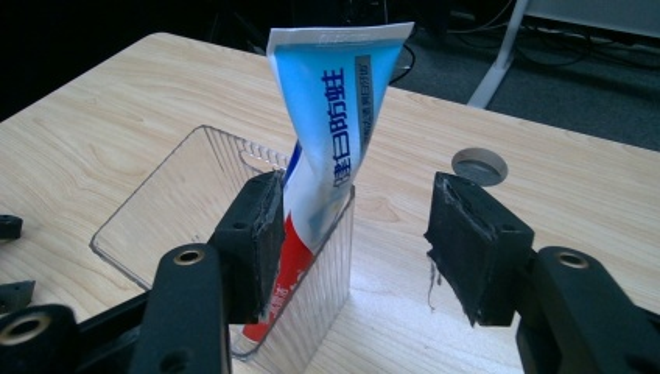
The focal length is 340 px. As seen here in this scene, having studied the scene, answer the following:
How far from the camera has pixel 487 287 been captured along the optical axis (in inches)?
2.94

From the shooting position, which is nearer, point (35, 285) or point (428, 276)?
point (428, 276)

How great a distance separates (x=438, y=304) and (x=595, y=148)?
22.7 centimetres

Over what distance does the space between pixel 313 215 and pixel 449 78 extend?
150.7 cm

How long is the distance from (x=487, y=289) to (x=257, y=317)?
0.052 m

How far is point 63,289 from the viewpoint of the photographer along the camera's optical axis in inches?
10.68

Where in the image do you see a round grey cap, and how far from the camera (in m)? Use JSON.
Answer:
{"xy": [478, 165], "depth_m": 0.332}

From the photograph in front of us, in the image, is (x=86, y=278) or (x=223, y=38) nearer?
(x=86, y=278)

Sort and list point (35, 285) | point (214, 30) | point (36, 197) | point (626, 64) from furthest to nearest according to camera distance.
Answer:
1. point (626, 64)
2. point (214, 30)
3. point (36, 197)
4. point (35, 285)

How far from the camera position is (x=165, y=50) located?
0.512 meters

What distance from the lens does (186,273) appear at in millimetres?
63

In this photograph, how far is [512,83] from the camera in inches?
55.44

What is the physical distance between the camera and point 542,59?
149.8 centimetres

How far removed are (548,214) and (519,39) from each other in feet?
5.542

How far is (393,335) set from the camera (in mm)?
228

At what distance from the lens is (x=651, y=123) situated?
1.210 metres

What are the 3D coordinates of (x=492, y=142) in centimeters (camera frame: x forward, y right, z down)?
(33.5, 16.2, -4.4)

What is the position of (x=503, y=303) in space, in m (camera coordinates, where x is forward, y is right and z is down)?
(0.076, 0.039, 0.026)
